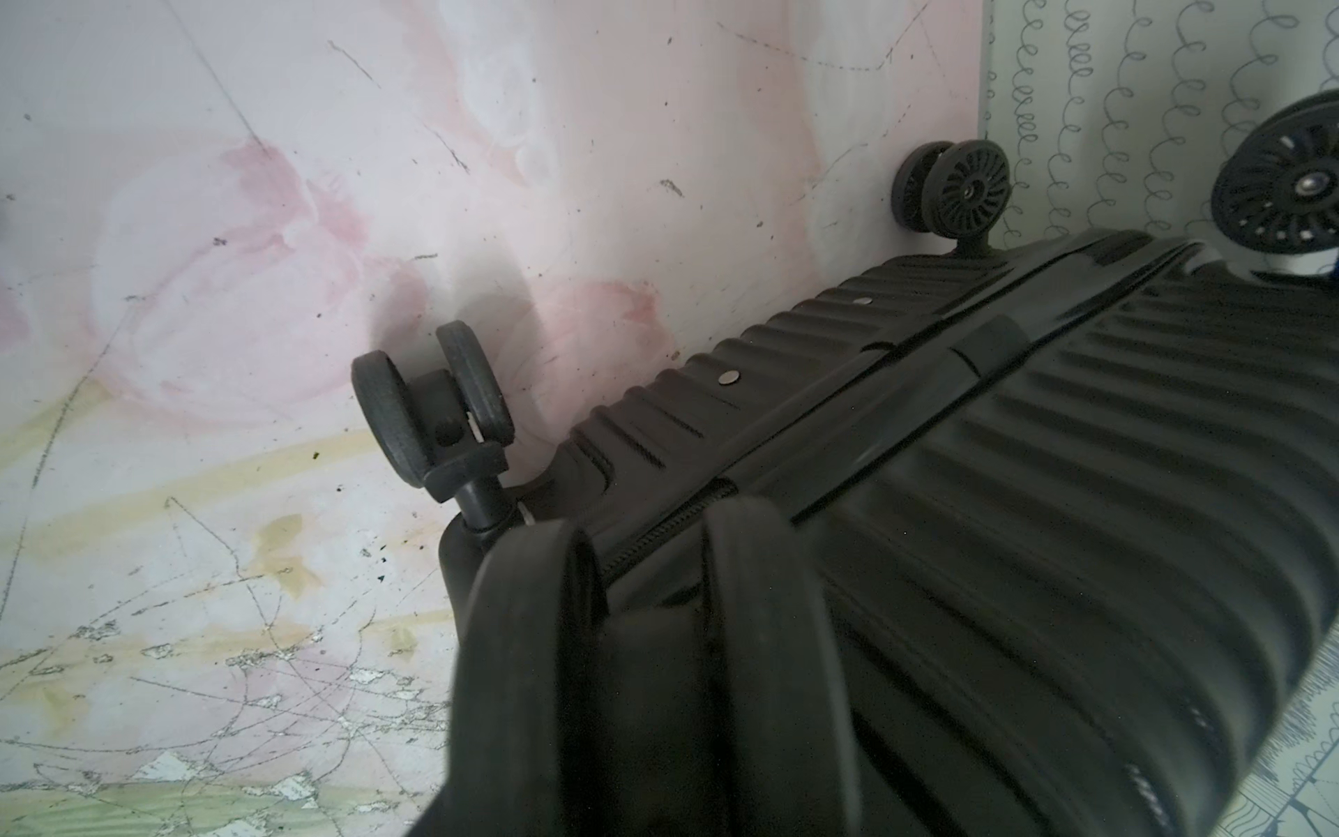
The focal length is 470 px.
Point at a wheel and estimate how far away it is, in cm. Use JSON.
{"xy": [467, 361], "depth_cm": 19.2}
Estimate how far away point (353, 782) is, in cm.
24.8
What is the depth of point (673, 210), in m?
0.241
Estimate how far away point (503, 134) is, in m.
0.193
